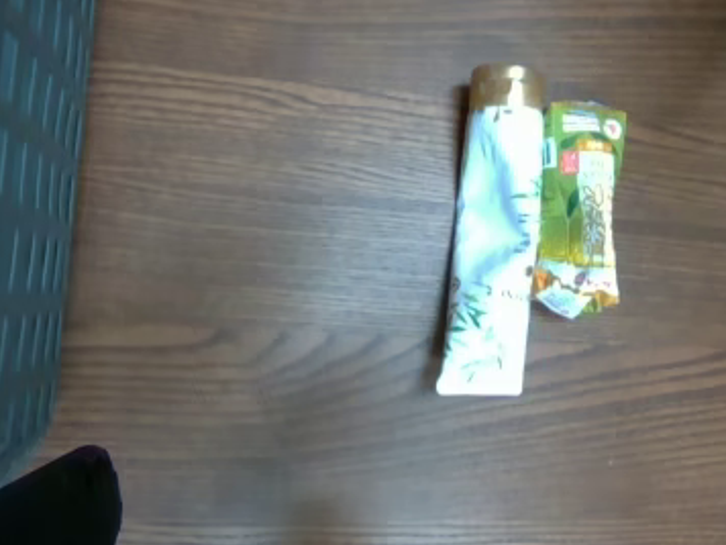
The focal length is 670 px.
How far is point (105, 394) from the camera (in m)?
0.40
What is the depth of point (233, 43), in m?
0.43
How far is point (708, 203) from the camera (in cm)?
49.5
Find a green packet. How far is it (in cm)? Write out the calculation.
Position in the image: (578, 290)
Edge pixels: (575, 317), (583, 103)
Apparent size = √((583 − 575)² + (317 − 103)²) = 214 px
Physical size ≈ 14.0 cm
Distance from the camera = focal length × physical size ÷ apparent size = 670 × 14.0 ÷ 214 = 43.8 cm
